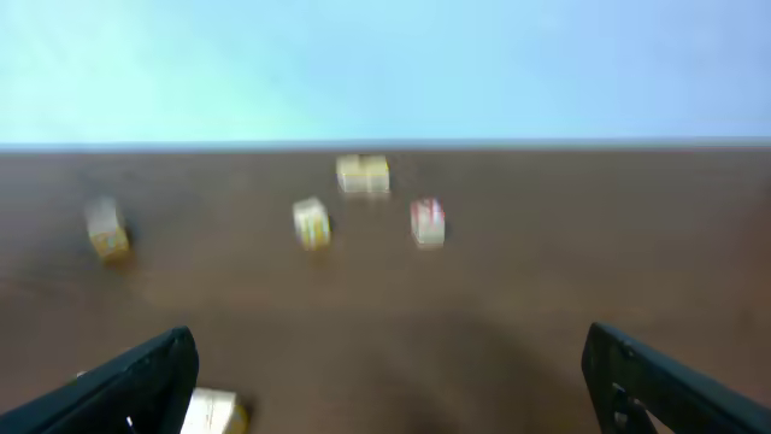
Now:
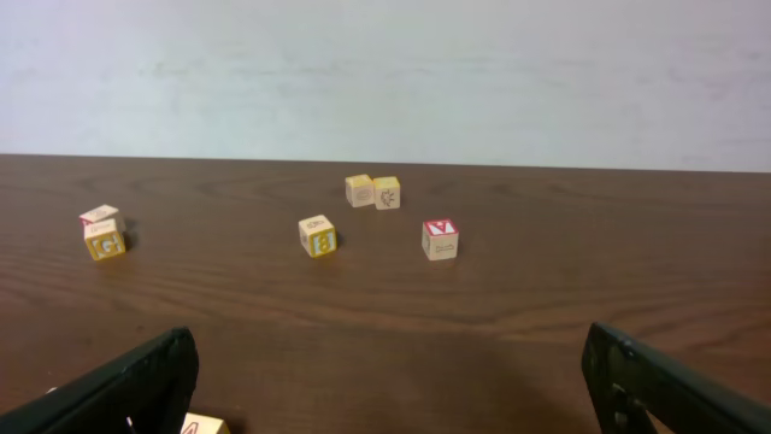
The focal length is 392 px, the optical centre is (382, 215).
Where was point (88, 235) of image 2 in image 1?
[92, 232]
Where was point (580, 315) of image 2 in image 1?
[556, 291]
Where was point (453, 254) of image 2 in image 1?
[441, 238]
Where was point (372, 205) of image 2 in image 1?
[363, 191]
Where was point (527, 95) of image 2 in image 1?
[509, 77]
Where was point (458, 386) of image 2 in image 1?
[447, 361]
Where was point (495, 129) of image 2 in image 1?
[480, 111]
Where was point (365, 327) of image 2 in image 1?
[362, 310]
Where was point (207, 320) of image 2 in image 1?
[215, 309]
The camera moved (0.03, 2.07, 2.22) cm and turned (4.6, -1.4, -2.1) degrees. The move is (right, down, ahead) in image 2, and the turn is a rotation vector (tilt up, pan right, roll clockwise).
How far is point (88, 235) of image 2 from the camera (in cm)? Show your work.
In image 1: (92, 232)
Lens distortion: small
Corrected for the turn = (92, 232) rotated by (-4.6, 1.4, 2.1) degrees = (104, 253)
Shift in y = 253 − 235 = 18 px
Pixels from centre = 253 − 215 = 38 px
Depth = (focal length × move down − pixels from centre × move ahead) / shift = (392 × 2.07 − 38 × 2.22) / 18 = (811.44 − 84.36) / 18 = 727.08 / 18 = 40.4 cm
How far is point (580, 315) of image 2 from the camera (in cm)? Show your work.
In image 1: (556, 291)
Lens distortion: small
Corrected for the turn = (556, 291) rotated by (-4.6, 1.4, 2.1) degrees = (568, 332)
Shift in y = 332 − 315 = 17 px
Pixels from centre = 332 − 215 = 117 px
Depth = (focal length × move down − pixels from centre × move ahead) / shift = (392 × 2.07 − 117 × 2.22) / 17 = (811.44 − 259.74) / 17 = 551.7 / 17 = 32.5 cm
